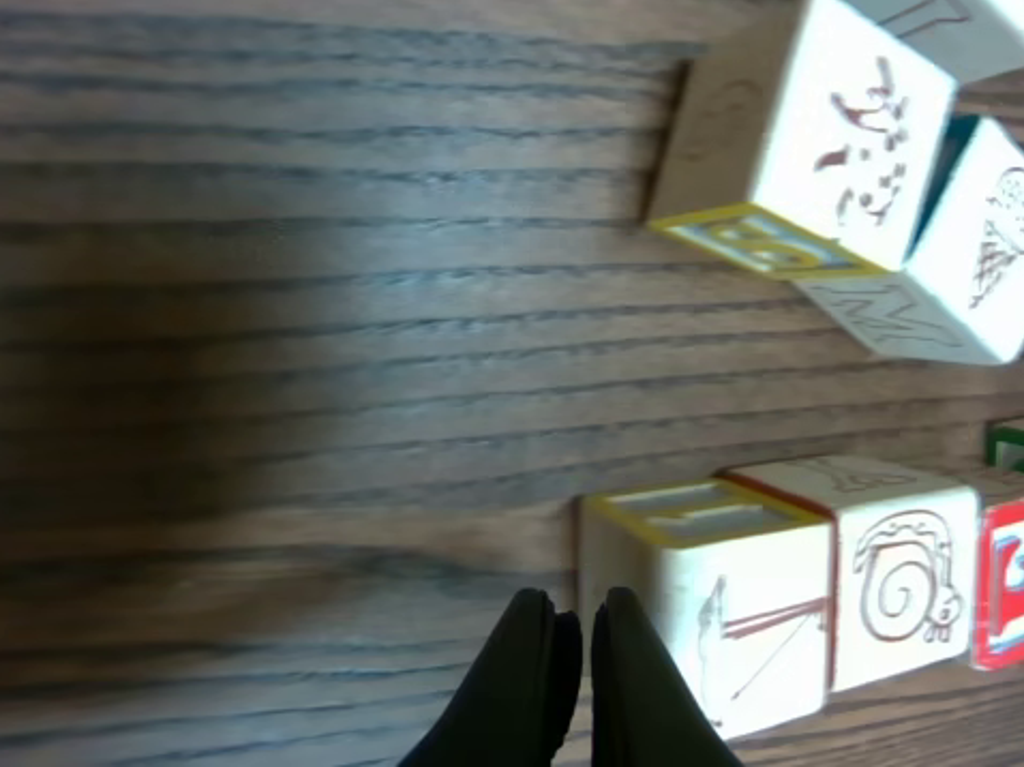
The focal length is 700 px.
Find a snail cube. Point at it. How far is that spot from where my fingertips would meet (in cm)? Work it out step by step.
Where the fingertips would meet: pixel (551, 629), depth ≈ 9.5 cm
Snail cube: pixel (902, 510), depth ≈ 10.8 cm
Ahead = object depth - fingertip depth = 10.8 - 9.5 = 1.3 cm
Right of the fingertips ≈ 5.5 cm
Down from the fingertips ≈ -1.4 cm
Total distance = √(ahead² + right² + down²) = √(1.3² + 5.5² + (-1.4)²) = 5.8 cm
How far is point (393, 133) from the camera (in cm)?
10.2
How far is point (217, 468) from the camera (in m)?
0.10
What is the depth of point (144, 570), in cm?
9.5
